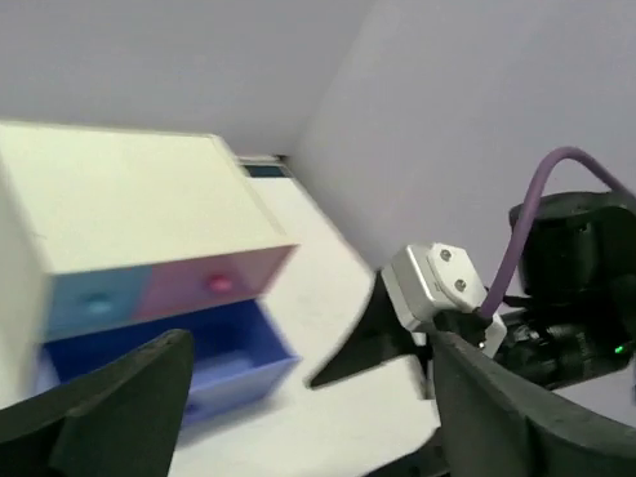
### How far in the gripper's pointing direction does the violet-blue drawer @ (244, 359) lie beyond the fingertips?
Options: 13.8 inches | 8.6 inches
8.6 inches

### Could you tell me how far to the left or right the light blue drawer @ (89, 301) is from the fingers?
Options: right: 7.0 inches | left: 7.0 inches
left: 7.0 inches

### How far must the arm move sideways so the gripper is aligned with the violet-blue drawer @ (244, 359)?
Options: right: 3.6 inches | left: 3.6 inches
left: 3.6 inches

